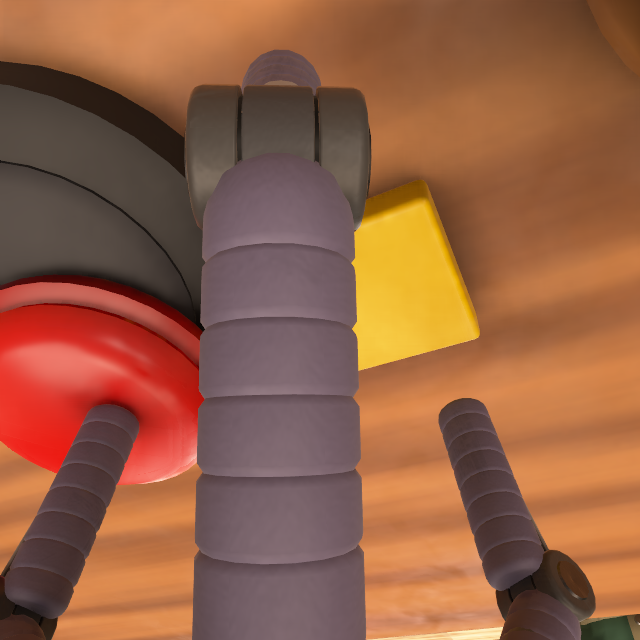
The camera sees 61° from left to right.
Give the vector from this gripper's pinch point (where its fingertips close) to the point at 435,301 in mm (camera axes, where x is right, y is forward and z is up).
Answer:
(41, 16, 9)

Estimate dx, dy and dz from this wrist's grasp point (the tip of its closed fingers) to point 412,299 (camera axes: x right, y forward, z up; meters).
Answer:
(0.034, 0.016, 0.009)

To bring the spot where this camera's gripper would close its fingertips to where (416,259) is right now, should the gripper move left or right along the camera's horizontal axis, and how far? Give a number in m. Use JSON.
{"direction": "right", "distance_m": 0.034}

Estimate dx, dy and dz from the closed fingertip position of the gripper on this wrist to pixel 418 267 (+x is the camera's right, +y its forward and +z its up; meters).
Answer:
(0.035, 0.009, 0.017)

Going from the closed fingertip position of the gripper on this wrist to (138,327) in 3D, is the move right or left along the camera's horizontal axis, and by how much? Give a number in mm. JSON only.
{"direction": "left", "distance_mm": 37}

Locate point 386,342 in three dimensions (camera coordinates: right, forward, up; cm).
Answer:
(2.0, 16.0, -0.7)

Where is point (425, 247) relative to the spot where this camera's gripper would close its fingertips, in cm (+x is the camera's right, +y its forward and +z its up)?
(3.6, 0.5, 2.2)

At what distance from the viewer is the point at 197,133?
45mm

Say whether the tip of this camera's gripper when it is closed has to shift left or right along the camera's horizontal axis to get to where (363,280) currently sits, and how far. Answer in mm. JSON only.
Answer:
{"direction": "right", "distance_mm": 20}

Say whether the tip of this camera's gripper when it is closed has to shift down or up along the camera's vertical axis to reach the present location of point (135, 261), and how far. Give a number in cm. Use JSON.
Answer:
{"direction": "up", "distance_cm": 1.8}

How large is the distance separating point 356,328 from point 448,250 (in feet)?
0.116

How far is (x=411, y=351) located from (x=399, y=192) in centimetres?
4.9

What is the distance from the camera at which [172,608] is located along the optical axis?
0.341 m

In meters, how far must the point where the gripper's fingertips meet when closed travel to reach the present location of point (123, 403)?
0.047

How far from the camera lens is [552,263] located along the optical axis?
0.151 m

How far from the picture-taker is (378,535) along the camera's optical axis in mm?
260

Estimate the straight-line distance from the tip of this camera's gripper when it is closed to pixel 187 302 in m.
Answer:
0.031

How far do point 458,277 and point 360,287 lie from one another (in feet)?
0.086

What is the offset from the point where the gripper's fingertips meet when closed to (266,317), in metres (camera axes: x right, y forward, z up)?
(0.005, -0.091, 0.004)

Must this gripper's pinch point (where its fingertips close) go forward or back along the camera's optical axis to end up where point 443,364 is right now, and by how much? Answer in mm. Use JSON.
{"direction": "forward", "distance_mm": 48}
